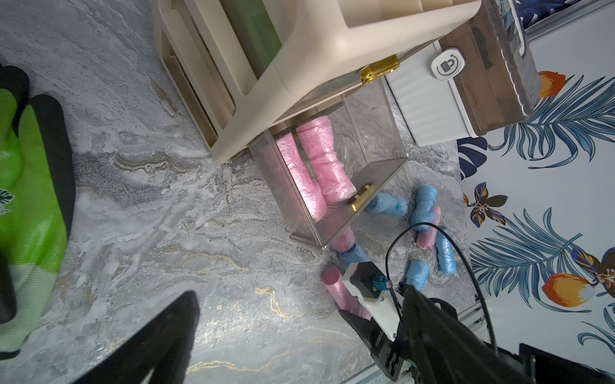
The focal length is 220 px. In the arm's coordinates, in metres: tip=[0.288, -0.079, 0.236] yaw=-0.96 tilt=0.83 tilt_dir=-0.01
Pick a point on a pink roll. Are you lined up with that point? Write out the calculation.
Pink roll: at (308, 187)
Spot straight below the gripper: (210, 249)
Gap right in the picture ≈ 0.087 m
Gap up in the picture ≈ 0.072 m
Picture right, in the arm's axes = (cos(yaw), sin(yaw)) = (cos(-0.96), sin(-0.96)) = (0.574, -0.819)
Picture up, in the arm's axes = (-sin(yaw), cos(yaw)) = (0.819, 0.574)
Move = gap right * picture right + gap up * picture up = 0.087 * (0.574, -0.819) + 0.072 * (0.819, 0.574) = (0.109, -0.030) m
Goal = tip + move = (0.288, -0.079) + (0.109, -0.030) = (0.397, -0.109) m
Length of the move = sqrt(0.109^2 + (-0.030)^2) = 0.113 m
Lined up (within 0.02 m)? 0.113 >= 0.02, so no
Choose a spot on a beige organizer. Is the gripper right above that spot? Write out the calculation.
Beige organizer: at (334, 35)
Spot straight below the gripper: (210, 249)
Gap right in the picture ≈ -0.003 m
Gap up in the picture ≈ 0.104 m
Picture right, in the arm's axes = (cos(yaw), sin(yaw)) = (cos(-0.96), sin(-0.96)) = (0.574, -0.819)
Picture up, in the arm's axes = (-sin(yaw), cos(yaw)) = (0.819, 0.574)
Move = gap right * picture right + gap up * picture up = -0.003 * (0.574, -0.819) + 0.104 * (0.819, 0.574) = (0.083, 0.062) m
Goal = tip + move = (0.288, -0.079) + (0.083, 0.062) = (0.371, -0.017) m
Length of the move = sqrt(0.083^2 + 0.062^2) = 0.104 m
Lined up (within 0.02 m)? 0.104 >= 0.02, so no
